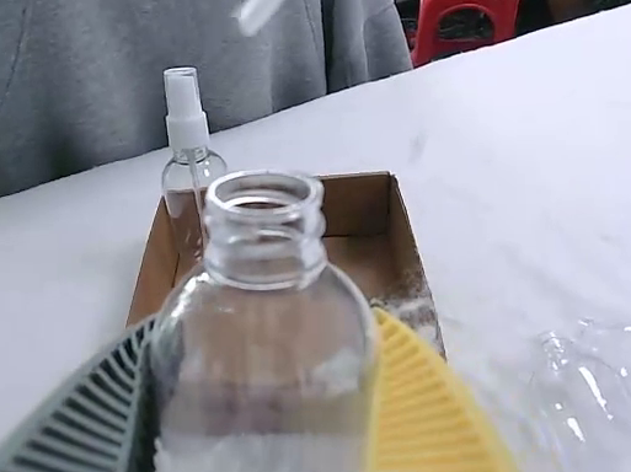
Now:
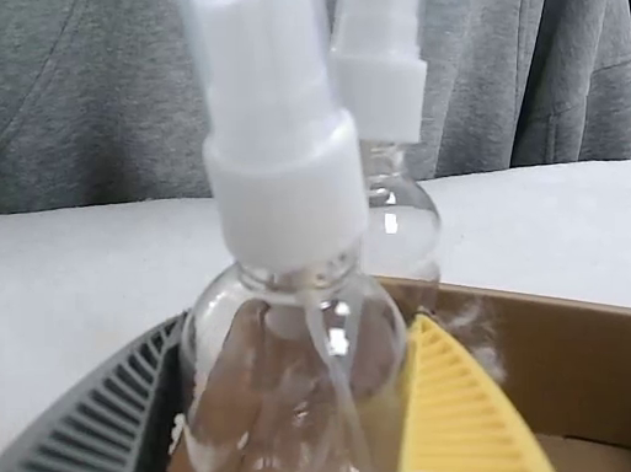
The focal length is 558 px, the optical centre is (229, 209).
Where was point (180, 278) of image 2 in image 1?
[123, 209]
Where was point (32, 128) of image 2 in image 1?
[6, 137]
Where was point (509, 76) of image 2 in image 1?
[308, 38]
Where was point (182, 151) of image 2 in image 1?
[108, 133]
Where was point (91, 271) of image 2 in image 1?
[69, 216]
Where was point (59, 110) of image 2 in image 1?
[21, 122]
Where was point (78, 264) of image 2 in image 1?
[60, 215]
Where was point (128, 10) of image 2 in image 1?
[52, 53]
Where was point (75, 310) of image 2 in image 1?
[66, 239]
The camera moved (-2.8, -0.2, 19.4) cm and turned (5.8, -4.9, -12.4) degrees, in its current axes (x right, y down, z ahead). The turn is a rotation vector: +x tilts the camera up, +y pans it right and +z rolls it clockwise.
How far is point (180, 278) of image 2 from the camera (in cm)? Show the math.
In image 1: (123, 209)
Lens distortion: small
With the camera's turn undone = (123, 209) rotated by (-5.8, 4.9, 12.4) degrees = (168, 247)
Disparity in y = 247 - 278 = -31 px
Pixels from centre = 247 - 209 = 38 px
Depth = (focal length * move down - pixels from centre * move ahead) / disparity = (558 * (-0.2) - 38 * 19.4) / (-31) = (-111.6 - 737.2) / (-31) = -848.8 / (-31) = 27.4 cm
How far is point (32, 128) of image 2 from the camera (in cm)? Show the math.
In image 1: (6, 137)
Lens distortion: small
With the camera's turn undone = (6, 137) rotated by (-5.8, 4.9, 12.4) degrees = (75, 155)
Disparity in x = 75 - 32 = 43 px
Pixels from centre = 75 - 229 = -154 px
Depth = (focal length * move right - pixels from centre * move ahead) / disparity = (558 * (-2.8) - (-154) * 19.4) / 43 = (-1562.4 - (-2987.6)) / 43 = 1425.2 / 43 = 33.1 cm
